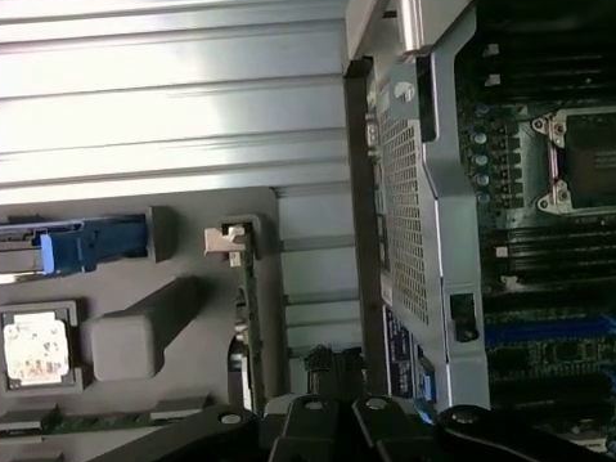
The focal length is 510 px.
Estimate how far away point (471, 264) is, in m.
0.20
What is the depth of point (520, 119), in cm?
35.3
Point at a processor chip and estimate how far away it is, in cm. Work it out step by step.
Pixel: (606, 146)
Endpoints: (604, 114), (609, 204)
Size in the image = √((609 − 604)² + (204 − 114)²) = 90 px
True size ≈ 6.4 cm
Distance from the camera = focal length × true size ÷ size in the image = 510 × 6.4 ÷ 90 = 36.3 cm
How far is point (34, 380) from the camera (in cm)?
34.9
